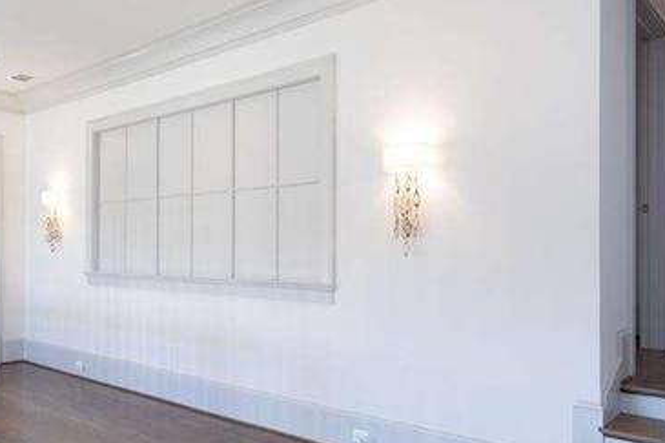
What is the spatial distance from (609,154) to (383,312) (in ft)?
5.27

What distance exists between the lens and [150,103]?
5681 mm

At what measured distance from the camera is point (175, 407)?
4985 mm

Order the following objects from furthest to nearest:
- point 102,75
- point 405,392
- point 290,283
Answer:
point 102,75, point 290,283, point 405,392

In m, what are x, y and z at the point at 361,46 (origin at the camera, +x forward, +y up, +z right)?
(3.97, 1.12, 0.20)

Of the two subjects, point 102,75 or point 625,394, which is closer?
point 625,394

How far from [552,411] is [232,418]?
261cm

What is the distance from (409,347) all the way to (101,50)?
3953 mm

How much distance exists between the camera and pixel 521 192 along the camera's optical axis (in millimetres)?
3103

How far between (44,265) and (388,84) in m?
4.94

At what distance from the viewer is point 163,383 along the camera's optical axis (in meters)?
5.23

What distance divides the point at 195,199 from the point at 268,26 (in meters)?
1.55

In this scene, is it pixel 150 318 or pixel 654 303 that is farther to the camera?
pixel 150 318

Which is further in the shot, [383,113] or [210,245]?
[210,245]

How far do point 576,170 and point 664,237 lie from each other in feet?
5.92

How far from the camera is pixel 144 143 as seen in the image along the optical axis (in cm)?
578

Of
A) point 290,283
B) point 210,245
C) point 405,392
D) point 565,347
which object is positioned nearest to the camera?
point 565,347

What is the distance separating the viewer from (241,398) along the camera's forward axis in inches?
178

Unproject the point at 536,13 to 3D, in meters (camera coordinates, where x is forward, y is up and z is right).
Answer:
(3.13, 1.07, 1.07)

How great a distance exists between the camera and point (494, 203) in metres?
3.21

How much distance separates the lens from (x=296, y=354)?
419 centimetres

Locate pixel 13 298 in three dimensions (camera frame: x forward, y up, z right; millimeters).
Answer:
(7153, -915, -3662)

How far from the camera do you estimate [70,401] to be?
5208 mm
